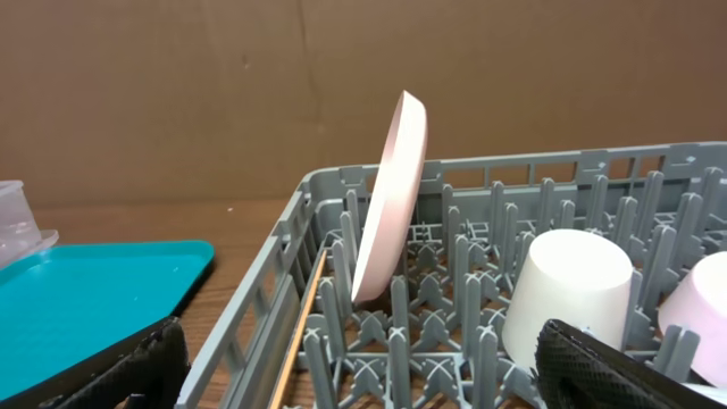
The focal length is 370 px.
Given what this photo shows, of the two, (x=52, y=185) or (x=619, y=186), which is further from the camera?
(x=52, y=185)

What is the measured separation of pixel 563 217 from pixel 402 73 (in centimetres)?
30.6

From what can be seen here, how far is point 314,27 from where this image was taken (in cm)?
53.9

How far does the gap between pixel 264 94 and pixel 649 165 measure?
1.735 feet

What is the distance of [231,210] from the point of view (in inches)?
25.17

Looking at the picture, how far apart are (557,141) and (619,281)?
422mm

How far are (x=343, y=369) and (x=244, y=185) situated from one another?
450 millimetres

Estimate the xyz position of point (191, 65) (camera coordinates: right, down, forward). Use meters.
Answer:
(-0.267, -0.218, 0.579)

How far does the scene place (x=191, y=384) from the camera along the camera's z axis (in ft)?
0.627

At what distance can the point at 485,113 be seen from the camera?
56.6cm

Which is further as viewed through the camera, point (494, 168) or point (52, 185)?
point (52, 185)

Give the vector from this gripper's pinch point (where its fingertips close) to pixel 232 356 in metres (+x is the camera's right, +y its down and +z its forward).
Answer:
(-0.080, 0.061, 0.135)

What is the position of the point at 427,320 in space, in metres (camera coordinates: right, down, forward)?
(0.055, 0.097, 0.304)

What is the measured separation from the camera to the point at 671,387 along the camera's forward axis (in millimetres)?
60

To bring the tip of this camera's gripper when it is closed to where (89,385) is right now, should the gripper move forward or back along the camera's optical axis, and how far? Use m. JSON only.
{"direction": "back", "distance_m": 0.032}

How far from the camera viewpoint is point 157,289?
17.41 inches

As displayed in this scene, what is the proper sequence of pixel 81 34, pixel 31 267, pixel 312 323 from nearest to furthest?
pixel 312 323, pixel 31 267, pixel 81 34

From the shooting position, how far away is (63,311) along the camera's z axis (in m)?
0.419

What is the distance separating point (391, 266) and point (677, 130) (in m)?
0.565

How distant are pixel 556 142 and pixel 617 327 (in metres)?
0.421

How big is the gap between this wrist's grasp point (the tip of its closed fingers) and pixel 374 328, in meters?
0.229

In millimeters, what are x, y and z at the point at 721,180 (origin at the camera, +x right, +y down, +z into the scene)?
(391, -25, 395)

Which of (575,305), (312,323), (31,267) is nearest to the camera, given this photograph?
(575,305)

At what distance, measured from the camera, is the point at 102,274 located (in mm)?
485

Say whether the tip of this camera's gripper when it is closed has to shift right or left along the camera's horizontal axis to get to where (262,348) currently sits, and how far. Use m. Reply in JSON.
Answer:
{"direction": "left", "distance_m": 0.070}

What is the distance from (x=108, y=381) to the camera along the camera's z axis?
67 mm

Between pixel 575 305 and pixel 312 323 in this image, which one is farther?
pixel 312 323
